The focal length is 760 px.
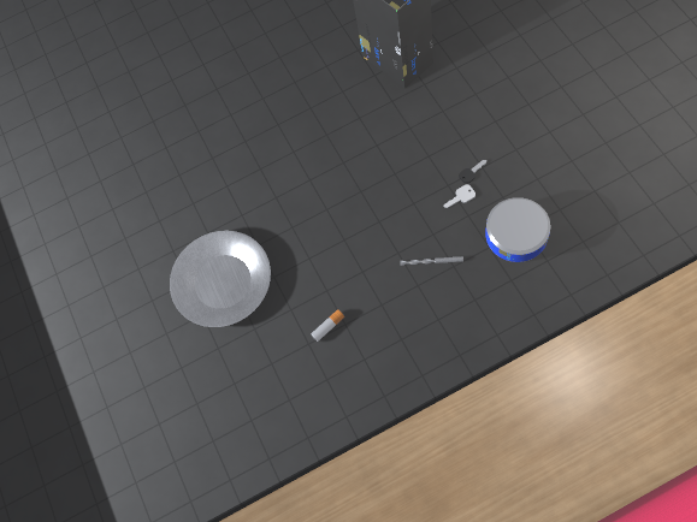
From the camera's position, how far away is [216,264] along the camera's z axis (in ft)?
3.577

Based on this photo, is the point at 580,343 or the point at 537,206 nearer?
the point at 537,206

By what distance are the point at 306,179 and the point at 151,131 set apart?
0.892 feet

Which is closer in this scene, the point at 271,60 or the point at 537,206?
the point at 537,206

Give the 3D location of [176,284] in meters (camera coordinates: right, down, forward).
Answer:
(-0.244, 0.033, 1.072)

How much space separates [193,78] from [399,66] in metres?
0.342

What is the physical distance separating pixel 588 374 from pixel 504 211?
71.4 centimetres

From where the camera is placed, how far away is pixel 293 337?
1.037 meters

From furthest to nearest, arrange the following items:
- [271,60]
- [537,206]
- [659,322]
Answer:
[659,322], [271,60], [537,206]

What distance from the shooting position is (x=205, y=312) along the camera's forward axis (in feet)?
3.468

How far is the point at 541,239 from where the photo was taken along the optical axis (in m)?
1.008

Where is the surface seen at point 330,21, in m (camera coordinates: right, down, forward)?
(-0.029, -0.391, 1.237)

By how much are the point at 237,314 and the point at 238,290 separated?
1.62 inches

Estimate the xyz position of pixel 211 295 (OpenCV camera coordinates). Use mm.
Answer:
(-195, 49, 1072)

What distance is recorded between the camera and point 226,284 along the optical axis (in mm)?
1076

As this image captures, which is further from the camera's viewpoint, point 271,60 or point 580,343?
point 580,343

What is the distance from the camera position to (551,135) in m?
1.105

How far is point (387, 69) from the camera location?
1165mm

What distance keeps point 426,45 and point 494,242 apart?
0.325 metres

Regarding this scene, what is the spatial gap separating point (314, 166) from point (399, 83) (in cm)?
18.7

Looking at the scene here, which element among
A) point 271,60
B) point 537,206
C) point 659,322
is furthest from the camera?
point 659,322

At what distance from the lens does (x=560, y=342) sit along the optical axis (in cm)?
163.6

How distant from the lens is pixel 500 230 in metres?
1.021
